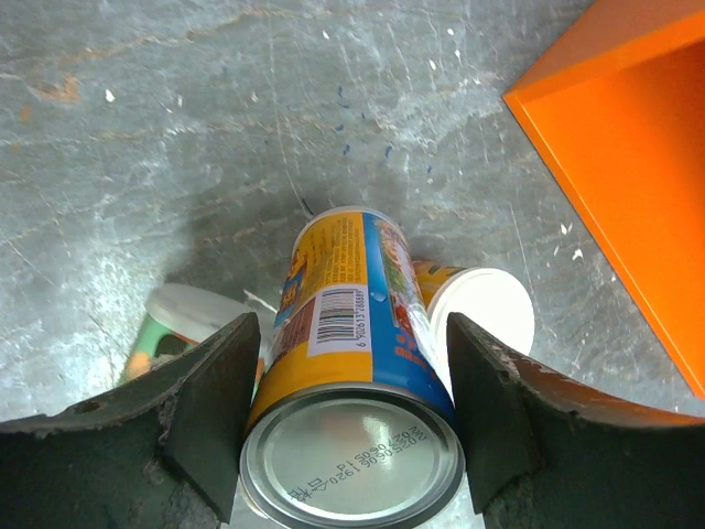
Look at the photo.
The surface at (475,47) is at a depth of eleven inches.
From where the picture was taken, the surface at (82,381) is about nine inches away.
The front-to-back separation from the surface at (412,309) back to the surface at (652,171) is eight inches.
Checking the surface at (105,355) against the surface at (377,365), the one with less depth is the surface at (377,365).
